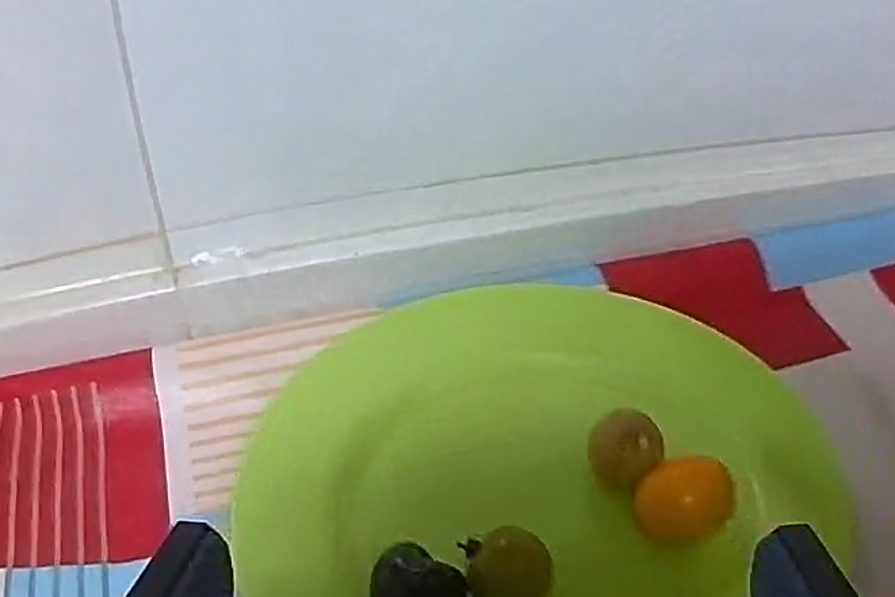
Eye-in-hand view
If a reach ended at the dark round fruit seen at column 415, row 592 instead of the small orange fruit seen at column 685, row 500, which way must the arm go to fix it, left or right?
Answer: right
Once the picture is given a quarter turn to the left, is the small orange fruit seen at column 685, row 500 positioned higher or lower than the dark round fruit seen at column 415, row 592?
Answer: higher
